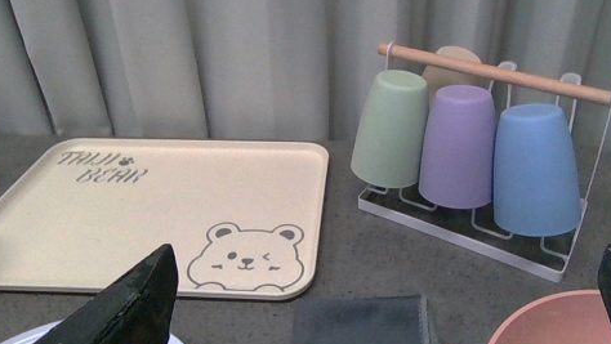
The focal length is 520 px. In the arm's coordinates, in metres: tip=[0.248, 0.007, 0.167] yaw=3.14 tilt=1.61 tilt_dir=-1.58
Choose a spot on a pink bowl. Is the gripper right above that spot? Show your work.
Pink bowl: pixel (562, 329)
Spot straight below the gripper: below the picture
Offset right in the picture ≈ 0.145 m
Offset up in the picture ≈ 0.178 m
Picture right, in the arm's axes = (cos(yaw), sin(yaw)) = (cos(3.14), sin(3.14)) = (-1.000, 0.002)
Picture up, in the arm's axes = (-sin(yaw), cos(yaw)) = (-0.002, -1.000)
Move = offset right × picture right + offset up × picture up = 0.145 × (-1.000, 0.002) + 0.178 × (-0.002, -1.000) = (-0.145, -0.178) m
Target = tip + move = (0.248, 0.007) + (-0.145, -0.178) = (0.103, -0.171) m
Length of the move = √((-0.145)² + (-0.178)²) = 0.230 m
Lined up (within 0.02 m)? 0.230 ≥ 0.02, so no
